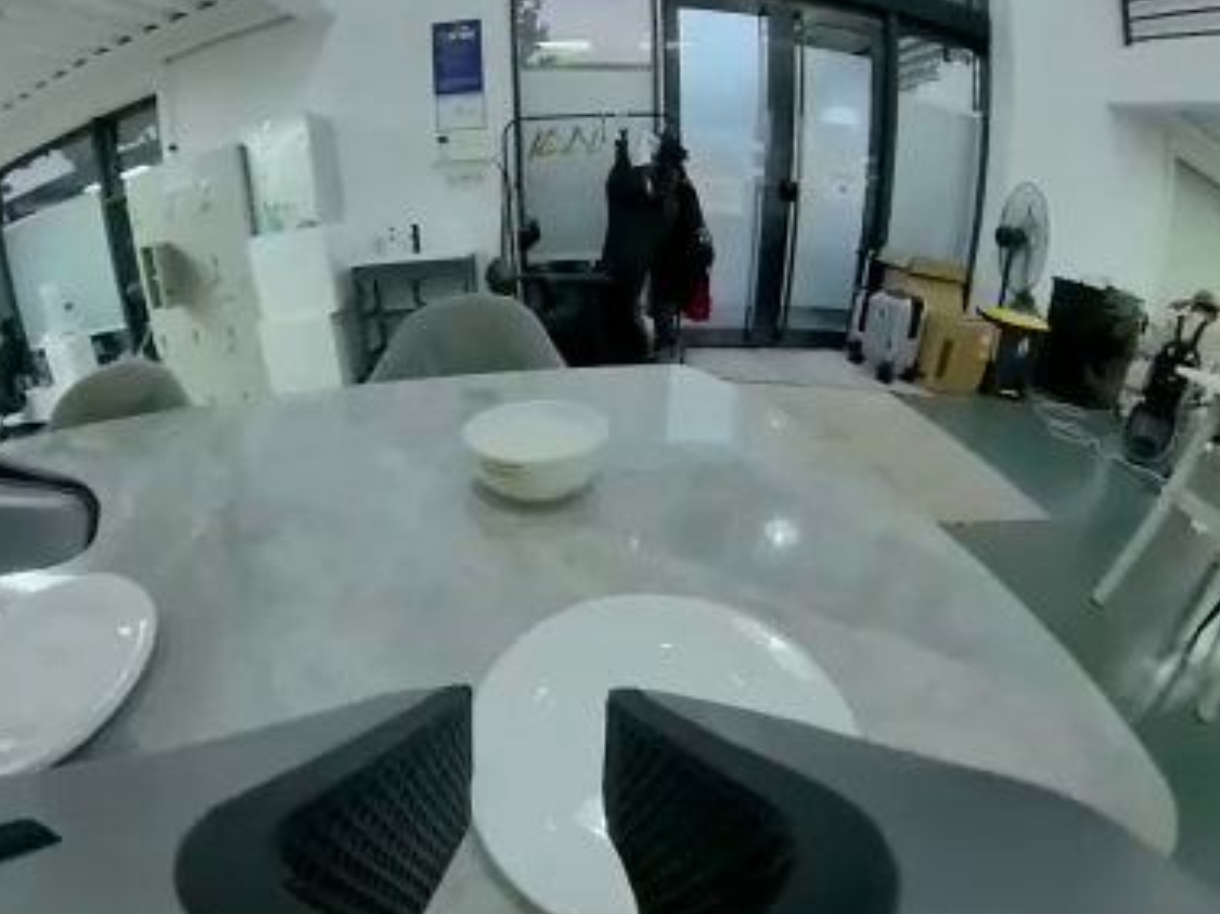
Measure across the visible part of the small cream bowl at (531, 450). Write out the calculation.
Real span ≈ 8.3 cm
Opposite edges: (470, 453), (600, 453)
Apparent span = 600 − 470 = 130 px
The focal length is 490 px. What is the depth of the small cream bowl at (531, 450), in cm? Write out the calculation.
Depth = focal length × real span ÷ apparent span = 490 × 8.3 ÷ 130 = 31.3 cm
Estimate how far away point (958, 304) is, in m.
2.485
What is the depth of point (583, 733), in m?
0.177
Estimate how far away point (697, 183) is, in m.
2.923
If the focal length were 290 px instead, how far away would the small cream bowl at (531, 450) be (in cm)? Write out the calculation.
Depth = focal length × real span ÷ apparent span = 290 × 8.3 ÷ 130 = 18.5 cm
